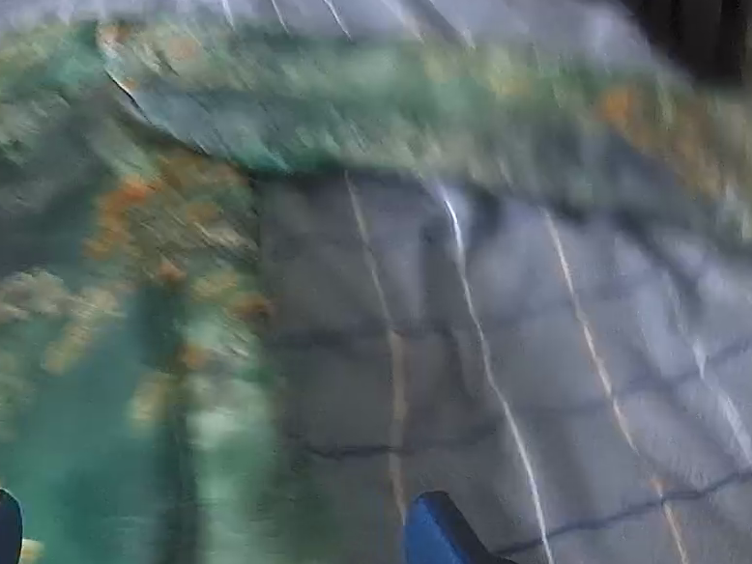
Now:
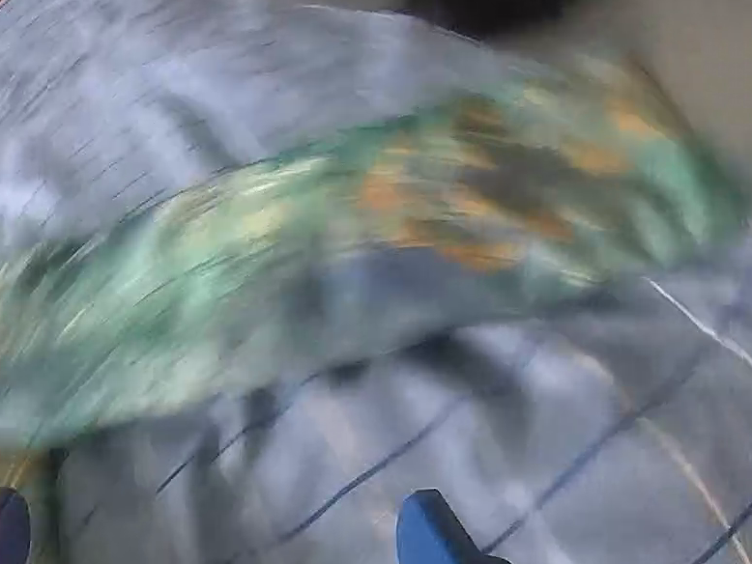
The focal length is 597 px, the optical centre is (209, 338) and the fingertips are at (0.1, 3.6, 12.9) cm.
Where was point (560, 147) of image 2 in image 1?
[748, 150]
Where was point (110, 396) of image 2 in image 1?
[355, 141]
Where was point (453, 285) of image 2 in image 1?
[673, 189]
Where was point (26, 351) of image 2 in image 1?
[249, 86]
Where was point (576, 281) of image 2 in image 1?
[748, 235]
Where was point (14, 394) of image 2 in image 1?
[232, 114]
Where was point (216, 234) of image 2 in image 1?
[466, 73]
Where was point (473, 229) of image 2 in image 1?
[687, 162]
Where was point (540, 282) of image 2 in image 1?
[727, 222]
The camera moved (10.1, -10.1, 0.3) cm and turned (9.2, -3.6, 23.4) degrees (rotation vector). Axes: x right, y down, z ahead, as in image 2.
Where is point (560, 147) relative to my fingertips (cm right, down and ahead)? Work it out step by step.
Same point in image 1: (748, 150)
Lens distortion: too large to triangulate
Depth by eye ≈ 21.9 cm
Right of the camera ≈ 15.4 cm
Down from the camera ≈ -8.4 cm
From the fingertips = (right, down, depth) - fingertips = (15.4, -8.4, 21.9) - (0.1, 3.6, 12.9) = (15.3, -12.0, 9.0) cm
Is that point where the fingertips would close? no
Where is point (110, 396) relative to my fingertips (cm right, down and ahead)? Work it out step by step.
Same point in image 1: (355, 141)
Lens distortion: small
With the camera's turn undone = (355, 141) rotated by (-9.2, 3.6, -23.4) degrees = (318, 191)
Shift in x = 318 - 110 = 208 px
Pixels from centre = 318 - 209 = 109 px
Depth = (focal length × move right - pixels from centre × move ahead) / shift = (597 × 10.1 - 109 × 0.3) / 208 = (6029.7 - 32.7) / 208 = 5997 / 208 = 28.8 cm
Right of the camera = (x - centre x) × depth / focal length = (110 - 209) × 28.8 / 597 = -4.8 cm
Down from the camera = (y - centre y) × depth / focal length = (396 - 338) × 28.8 / 597 = 2.8 cm
From the fingertips = (right, down, depth) - fingertips = (-4.8, 2.8, 28.8) - (0.1, 3.6, 12.9) = (-4.9, -0.8, 15.9) cm
Is that point where the fingertips would close? no
